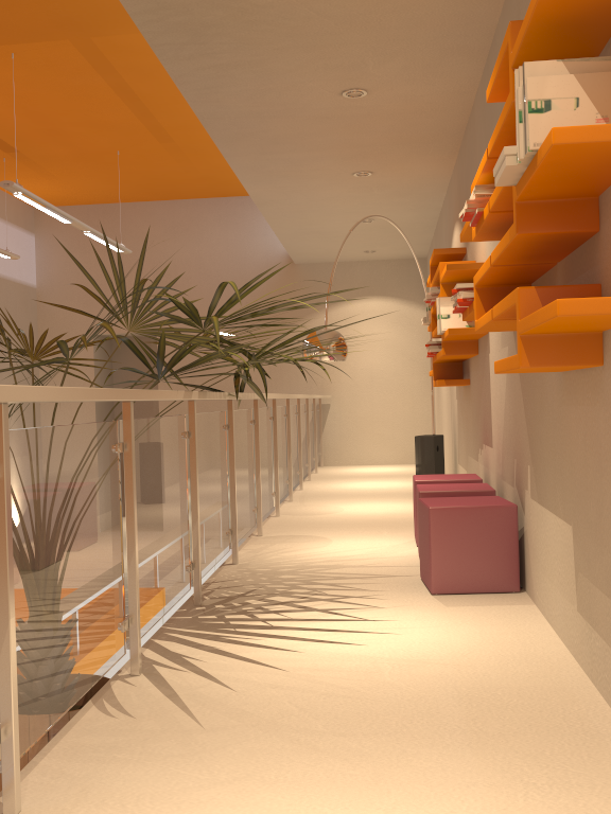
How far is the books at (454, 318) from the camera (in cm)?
550.0
